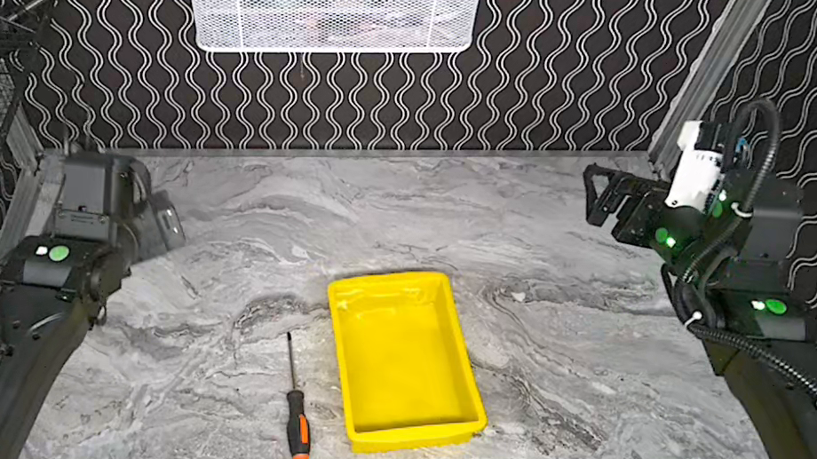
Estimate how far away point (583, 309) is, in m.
1.031
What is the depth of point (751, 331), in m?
0.530
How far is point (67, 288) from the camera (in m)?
0.524
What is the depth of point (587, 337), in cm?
99.4
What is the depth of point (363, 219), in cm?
114.1
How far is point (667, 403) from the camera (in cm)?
92.6
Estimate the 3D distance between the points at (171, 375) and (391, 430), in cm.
32.7
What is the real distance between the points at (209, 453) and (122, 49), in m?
0.664
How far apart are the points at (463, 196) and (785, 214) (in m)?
0.640
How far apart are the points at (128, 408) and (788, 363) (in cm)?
76.2
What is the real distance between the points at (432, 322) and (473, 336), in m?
0.063
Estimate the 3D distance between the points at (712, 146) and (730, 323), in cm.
19.1
